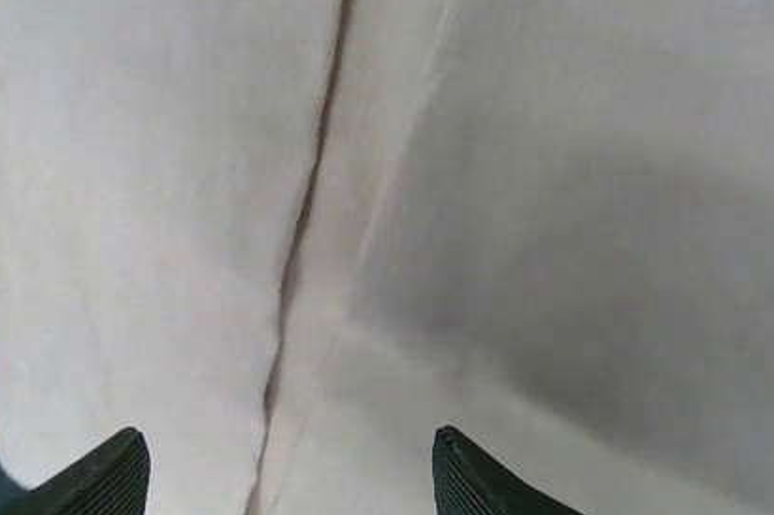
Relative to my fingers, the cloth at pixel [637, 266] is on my right.
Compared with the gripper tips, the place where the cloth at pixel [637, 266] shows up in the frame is higher.
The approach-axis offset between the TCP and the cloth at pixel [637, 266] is 1.6 cm.
